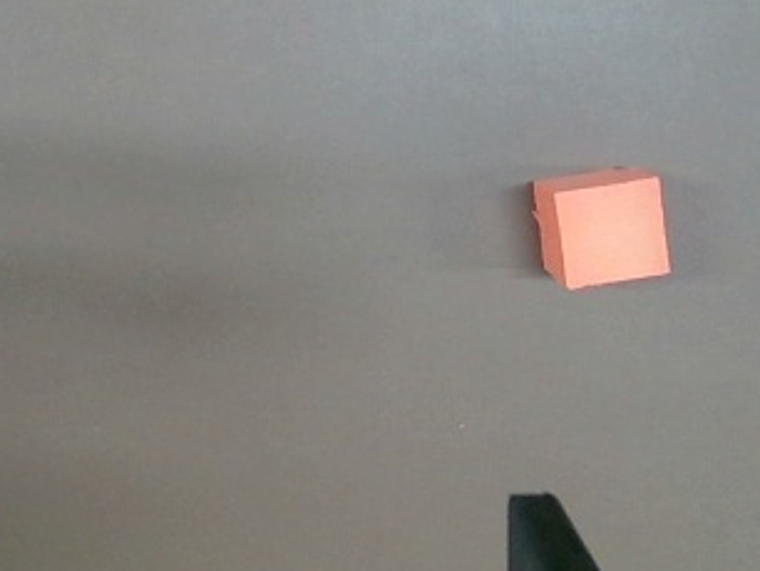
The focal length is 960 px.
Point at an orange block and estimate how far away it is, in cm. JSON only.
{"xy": [604, 227], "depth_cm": 56.0}
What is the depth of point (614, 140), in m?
0.612
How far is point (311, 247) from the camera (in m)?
0.630
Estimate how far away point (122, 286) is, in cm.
63.8
